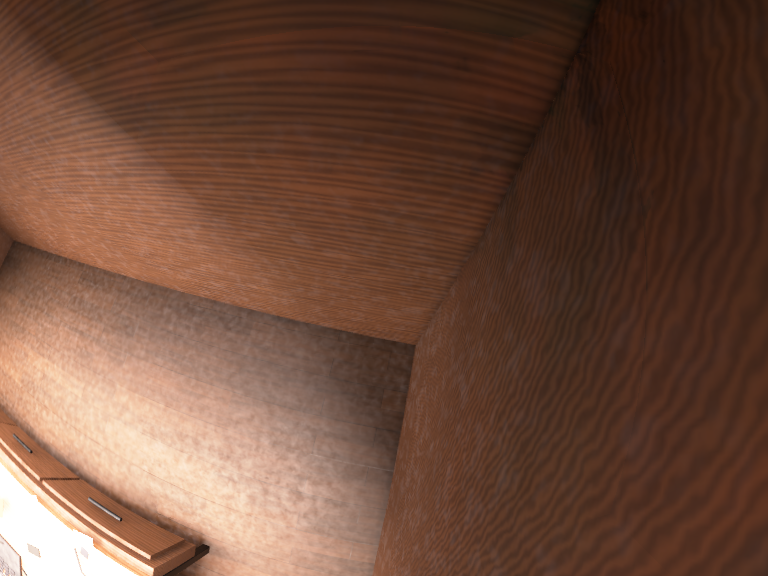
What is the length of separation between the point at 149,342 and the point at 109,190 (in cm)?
122.7

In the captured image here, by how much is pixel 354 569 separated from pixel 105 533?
1356mm

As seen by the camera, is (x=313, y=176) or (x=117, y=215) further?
(x=117, y=215)

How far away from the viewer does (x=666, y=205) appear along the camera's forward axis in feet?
0.78

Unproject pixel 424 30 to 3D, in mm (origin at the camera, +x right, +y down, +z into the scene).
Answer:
(73, -462, 472)

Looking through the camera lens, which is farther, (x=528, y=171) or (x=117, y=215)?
(x=117, y=215)

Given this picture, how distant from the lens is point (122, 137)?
0.79m

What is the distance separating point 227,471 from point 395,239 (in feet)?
5.45

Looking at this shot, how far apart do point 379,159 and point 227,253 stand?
37.55 inches

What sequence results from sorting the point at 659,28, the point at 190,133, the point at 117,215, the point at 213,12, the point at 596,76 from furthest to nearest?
1. the point at 117,215
2. the point at 190,133
3. the point at 213,12
4. the point at 596,76
5. the point at 659,28

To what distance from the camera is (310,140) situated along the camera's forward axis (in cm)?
76.6

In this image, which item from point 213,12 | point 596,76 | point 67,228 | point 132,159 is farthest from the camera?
point 67,228

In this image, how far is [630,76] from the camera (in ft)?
0.93

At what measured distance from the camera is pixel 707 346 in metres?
0.17

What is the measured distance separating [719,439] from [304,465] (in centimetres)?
193.9

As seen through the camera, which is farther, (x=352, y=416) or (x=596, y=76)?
(x=352, y=416)

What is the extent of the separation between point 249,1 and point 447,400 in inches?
44.82

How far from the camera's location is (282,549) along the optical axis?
1.45 meters

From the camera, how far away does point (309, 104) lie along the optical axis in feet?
2.19

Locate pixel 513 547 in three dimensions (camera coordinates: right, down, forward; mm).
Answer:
(186, 372, 352)

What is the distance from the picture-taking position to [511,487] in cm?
43.0

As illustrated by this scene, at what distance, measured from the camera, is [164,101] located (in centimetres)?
66.6

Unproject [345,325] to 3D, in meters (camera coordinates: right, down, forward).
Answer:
(-0.230, 0.224, 1.976)
